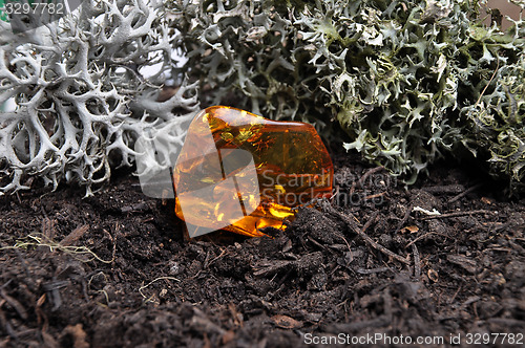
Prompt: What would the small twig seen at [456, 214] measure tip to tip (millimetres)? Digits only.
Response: 19

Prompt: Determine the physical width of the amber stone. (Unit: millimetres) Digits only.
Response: 43

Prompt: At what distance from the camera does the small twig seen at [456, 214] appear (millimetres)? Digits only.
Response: 184

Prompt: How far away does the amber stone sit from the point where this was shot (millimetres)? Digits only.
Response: 187

